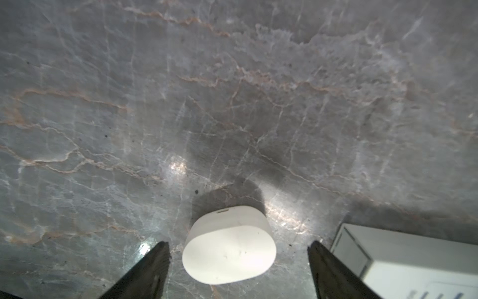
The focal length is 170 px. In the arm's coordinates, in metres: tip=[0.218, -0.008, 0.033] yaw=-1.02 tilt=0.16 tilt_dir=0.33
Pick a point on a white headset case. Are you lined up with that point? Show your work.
White headset case: pixel (228, 255)
Spot straight below the gripper: (237, 238)
Error right in the image ≈ -0.005 m
Error up in the image ≈ -0.011 m
Image right, in the arm's axes = (cos(yaw), sin(yaw)) = (cos(-1.02), sin(-1.02)) = (0.523, -0.852)
Image up, in the arm's axes = (-sin(yaw), cos(yaw)) = (0.852, 0.523)
Move = error right × image right + error up × image up = -0.005 × (0.523, -0.852) + (-0.011) × (0.852, 0.523) = (-0.012, -0.001) m
Target = tip + move = (0.218, -0.008) + (-0.012, -0.001) = (0.206, -0.009) m
Length of the move = √((-0.012)² + (-0.001)²) = 0.012 m
Lined up (within 0.02 m)? 0.012 < 0.02, so yes
